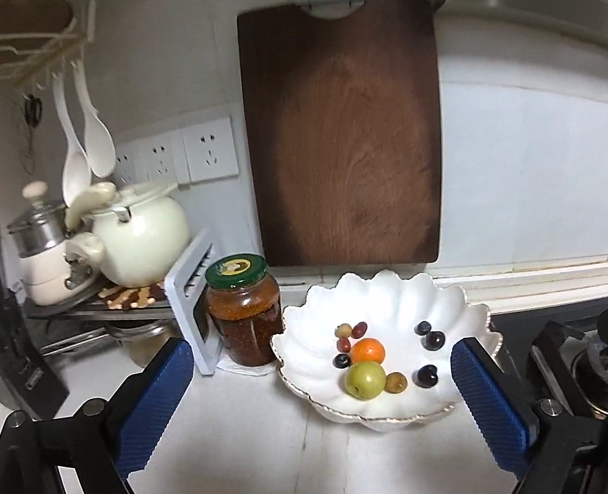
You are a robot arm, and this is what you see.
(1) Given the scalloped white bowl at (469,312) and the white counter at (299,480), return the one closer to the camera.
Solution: The white counter.
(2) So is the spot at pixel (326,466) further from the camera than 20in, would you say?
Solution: No.
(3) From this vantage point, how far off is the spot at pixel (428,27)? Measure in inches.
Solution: 13.0in.
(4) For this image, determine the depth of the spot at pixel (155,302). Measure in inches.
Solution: 15.5in.
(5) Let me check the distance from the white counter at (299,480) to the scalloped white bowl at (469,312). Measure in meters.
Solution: 0.313m.
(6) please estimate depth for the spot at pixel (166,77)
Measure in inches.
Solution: 17.0in.
